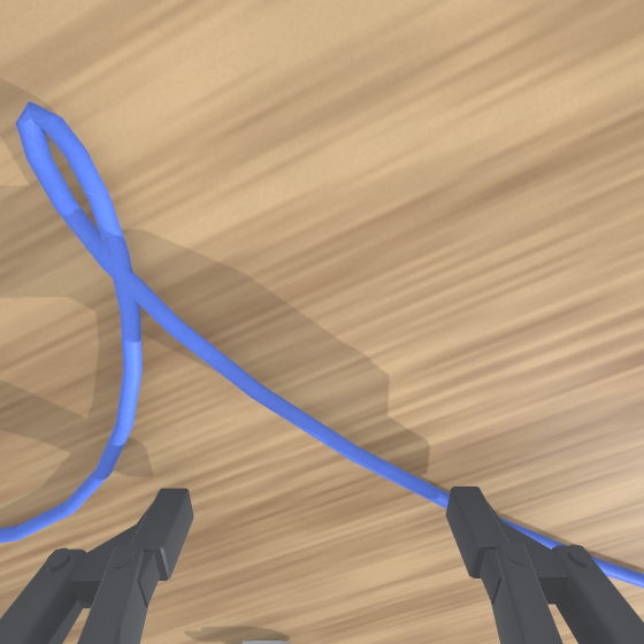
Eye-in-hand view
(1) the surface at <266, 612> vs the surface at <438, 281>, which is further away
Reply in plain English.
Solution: The more distant is the surface at <266, 612>.
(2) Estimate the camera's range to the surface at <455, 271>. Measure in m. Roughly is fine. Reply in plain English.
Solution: Somewhere near 0.08 meters.
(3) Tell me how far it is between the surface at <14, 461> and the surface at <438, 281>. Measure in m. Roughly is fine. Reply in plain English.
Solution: Close to 0.14 meters.
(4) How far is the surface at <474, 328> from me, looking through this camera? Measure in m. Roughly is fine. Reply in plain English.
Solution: It's 0.09 meters away.
